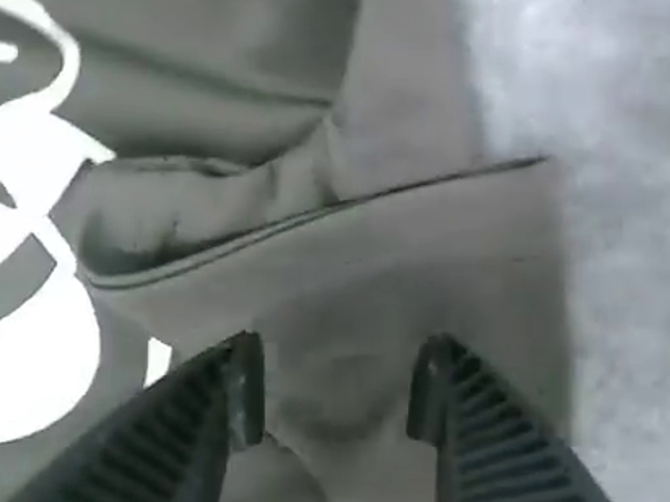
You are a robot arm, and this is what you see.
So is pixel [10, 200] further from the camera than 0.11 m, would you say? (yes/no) yes
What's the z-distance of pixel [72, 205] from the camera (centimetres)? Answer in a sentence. The range from the camera to pixel [72, 205] is 13.4 cm.
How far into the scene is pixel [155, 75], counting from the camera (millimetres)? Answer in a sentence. The estimated depth of pixel [155, 75] from the camera is 130 mm.
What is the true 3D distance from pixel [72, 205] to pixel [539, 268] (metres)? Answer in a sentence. From pixel [72, 205] to pixel [539, 268] it is 0.093 m.
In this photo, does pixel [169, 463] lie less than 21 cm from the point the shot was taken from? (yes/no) yes
